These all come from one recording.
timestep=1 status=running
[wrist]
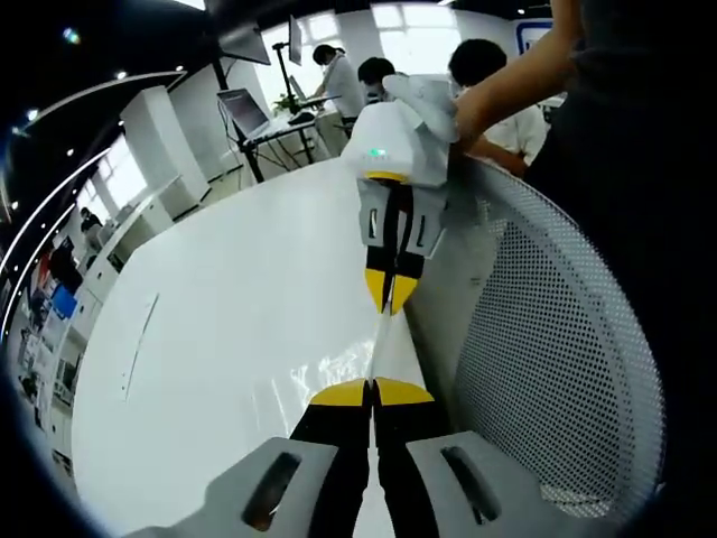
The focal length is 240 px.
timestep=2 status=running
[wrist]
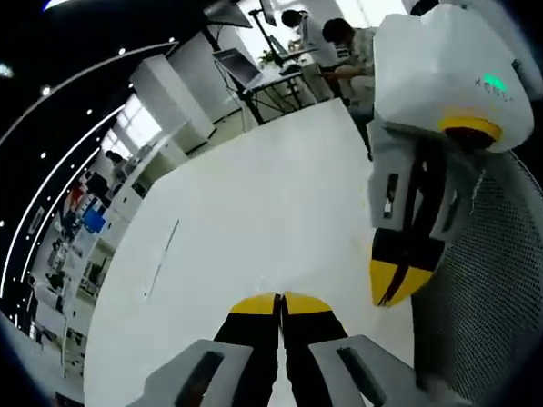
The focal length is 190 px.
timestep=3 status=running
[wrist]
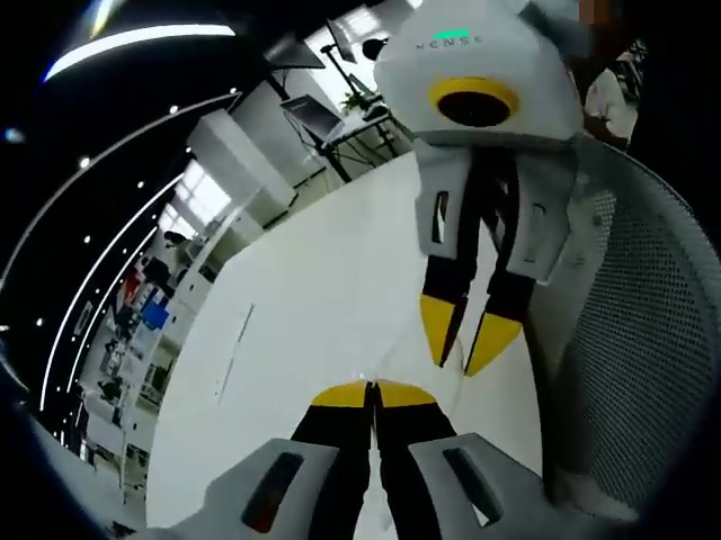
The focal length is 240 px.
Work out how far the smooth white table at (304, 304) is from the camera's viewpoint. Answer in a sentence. It's 46.0 centimeters away.
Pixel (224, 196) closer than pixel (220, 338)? No.
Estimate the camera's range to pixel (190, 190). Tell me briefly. Around 411.0 centimeters.
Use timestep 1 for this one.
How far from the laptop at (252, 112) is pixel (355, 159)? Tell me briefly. Close to 100.1 centimeters.
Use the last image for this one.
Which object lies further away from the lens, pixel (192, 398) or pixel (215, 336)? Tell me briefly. Looks like pixel (215, 336).
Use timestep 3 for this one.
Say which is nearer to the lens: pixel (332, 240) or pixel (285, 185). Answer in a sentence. Pixel (332, 240) is closest.
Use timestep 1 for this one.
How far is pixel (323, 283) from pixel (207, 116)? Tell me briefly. About 499.7 centimeters apart.
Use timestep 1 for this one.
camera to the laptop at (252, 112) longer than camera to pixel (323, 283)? Yes.
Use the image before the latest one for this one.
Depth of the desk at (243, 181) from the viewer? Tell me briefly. 53.5 centimeters from the camera.
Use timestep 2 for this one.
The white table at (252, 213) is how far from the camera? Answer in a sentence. That's 42.6 centimeters.
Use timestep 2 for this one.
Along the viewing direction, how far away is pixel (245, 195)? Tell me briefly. About 48.4 centimeters from the camera.
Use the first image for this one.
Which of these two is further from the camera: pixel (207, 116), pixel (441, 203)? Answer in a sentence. Pixel (207, 116) is deeper.
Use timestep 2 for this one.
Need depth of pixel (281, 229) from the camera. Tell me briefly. 35.5 centimeters from the camera.
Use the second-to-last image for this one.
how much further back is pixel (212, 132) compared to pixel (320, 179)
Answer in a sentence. Depth difference is 398.3 centimeters.
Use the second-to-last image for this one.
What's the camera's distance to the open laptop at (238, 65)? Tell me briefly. Around 75.5 centimeters.
